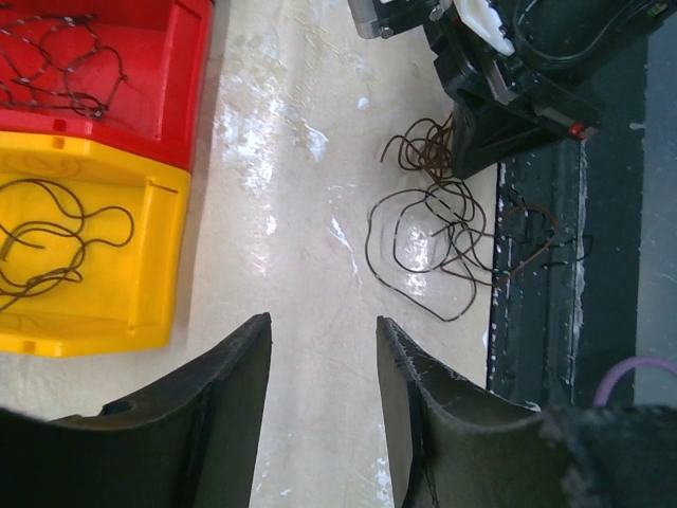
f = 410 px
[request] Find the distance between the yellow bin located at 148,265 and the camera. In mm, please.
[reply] 262
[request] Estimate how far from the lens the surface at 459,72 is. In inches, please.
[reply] 7.5
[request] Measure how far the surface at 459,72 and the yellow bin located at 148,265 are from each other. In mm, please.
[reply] 213
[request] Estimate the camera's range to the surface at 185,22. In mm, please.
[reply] 272
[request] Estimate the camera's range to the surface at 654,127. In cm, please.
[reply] 31.7
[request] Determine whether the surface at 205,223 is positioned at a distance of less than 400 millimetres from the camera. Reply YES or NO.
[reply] YES
